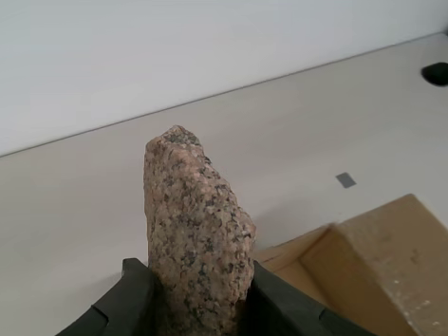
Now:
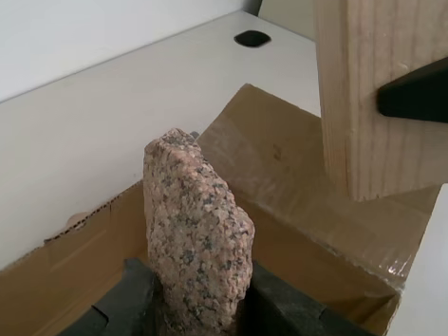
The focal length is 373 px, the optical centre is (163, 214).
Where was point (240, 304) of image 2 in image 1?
on the gripper
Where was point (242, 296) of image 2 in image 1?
on the gripper
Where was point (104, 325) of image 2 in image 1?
on the gripper
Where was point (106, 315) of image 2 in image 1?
on the gripper
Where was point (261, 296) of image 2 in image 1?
on the gripper
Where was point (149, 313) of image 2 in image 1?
on the gripper
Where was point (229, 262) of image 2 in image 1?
moved
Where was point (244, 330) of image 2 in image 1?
on the gripper
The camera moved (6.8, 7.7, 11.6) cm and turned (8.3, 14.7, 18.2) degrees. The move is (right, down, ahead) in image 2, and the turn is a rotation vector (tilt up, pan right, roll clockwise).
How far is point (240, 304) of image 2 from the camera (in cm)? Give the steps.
Same point in image 1: it moves with the camera, so can't triangulate
Depth by eye ≈ 8.6 cm
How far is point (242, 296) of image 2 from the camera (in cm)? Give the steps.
Same point in image 1: it moves with the camera, so can't triangulate
Depth by eye ≈ 8.5 cm
